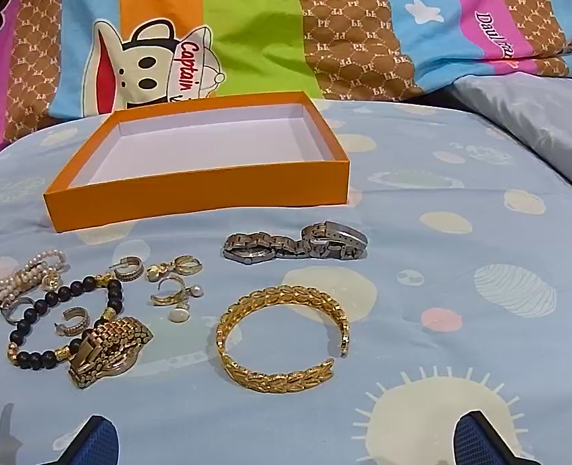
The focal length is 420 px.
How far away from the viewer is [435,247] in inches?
9.47

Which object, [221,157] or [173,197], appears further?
[221,157]

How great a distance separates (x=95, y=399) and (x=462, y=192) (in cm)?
28.0

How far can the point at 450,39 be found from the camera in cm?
59.0

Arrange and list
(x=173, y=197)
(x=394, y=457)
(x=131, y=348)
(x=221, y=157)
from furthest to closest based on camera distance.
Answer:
(x=221, y=157) → (x=173, y=197) → (x=131, y=348) → (x=394, y=457)

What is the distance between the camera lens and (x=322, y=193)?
27.8cm

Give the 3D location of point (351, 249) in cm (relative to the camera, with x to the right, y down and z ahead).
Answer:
(3.7, 0.9, 23.4)

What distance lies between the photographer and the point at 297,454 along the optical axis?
134 mm

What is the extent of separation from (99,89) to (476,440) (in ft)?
2.123

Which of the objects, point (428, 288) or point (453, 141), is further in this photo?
point (453, 141)

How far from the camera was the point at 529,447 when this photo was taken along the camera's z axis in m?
0.127

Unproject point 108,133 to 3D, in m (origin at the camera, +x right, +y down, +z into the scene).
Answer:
(-0.180, -0.107, 0.398)

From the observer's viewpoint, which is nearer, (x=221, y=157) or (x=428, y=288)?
(x=428, y=288)

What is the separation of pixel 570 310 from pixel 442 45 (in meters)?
0.519

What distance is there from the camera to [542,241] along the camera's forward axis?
0.809ft

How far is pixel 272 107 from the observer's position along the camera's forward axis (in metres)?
0.445

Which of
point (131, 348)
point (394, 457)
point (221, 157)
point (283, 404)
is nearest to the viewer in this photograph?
point (394, 457)

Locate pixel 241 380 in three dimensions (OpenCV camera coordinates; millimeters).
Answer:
(-18, 59, 161)

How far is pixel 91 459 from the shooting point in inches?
3.30

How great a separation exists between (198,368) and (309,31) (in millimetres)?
566

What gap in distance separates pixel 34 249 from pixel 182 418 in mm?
184

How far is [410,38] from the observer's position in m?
0.589

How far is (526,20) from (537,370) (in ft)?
2.469
